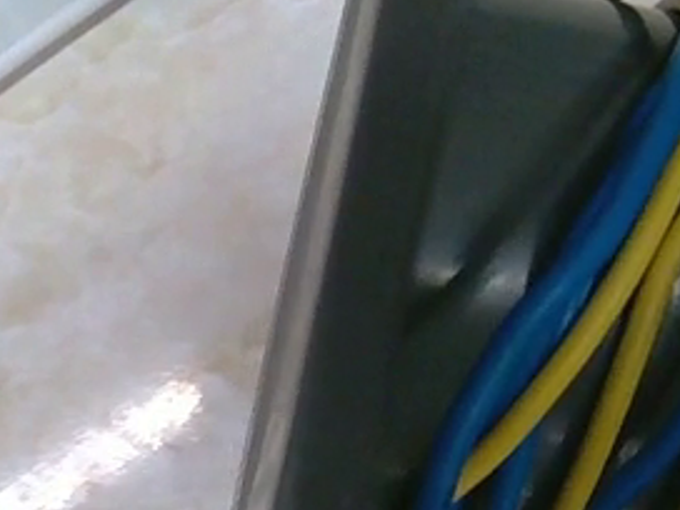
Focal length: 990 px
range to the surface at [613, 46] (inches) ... 4
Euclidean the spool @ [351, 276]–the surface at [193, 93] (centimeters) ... 33
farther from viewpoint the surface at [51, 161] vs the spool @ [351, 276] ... surface at [51, 161]
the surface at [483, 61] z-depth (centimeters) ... 10
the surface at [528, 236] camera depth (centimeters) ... 10
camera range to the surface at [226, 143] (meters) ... 0.36
